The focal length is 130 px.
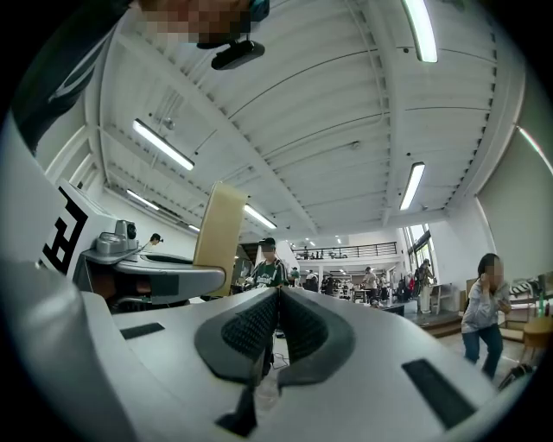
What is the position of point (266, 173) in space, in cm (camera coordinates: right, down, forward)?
(-22.2, -85.8, 233.6)

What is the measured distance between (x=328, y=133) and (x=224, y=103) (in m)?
1.531

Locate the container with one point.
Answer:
(219, 225)

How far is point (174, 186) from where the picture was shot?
3.095 meters

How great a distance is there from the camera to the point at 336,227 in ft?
13.216

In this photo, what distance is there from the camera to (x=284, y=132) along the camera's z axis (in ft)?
5.627

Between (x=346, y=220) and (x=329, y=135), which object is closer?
(x=329, y=135)

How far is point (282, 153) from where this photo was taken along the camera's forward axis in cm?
203.1

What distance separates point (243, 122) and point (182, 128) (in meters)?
1.109

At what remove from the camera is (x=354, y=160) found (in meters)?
1.912

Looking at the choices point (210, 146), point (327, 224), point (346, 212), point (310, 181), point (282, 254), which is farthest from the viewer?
point (282, 254)

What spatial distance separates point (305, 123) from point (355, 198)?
203.2cm

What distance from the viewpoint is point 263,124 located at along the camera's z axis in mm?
1637

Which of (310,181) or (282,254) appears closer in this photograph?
(310,181)

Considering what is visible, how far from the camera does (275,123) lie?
5.280 feet

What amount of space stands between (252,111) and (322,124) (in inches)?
38.62

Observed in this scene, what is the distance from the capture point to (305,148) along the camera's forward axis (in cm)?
188.8

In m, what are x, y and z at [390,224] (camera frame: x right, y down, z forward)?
(3.342, 0.145, 3.166)
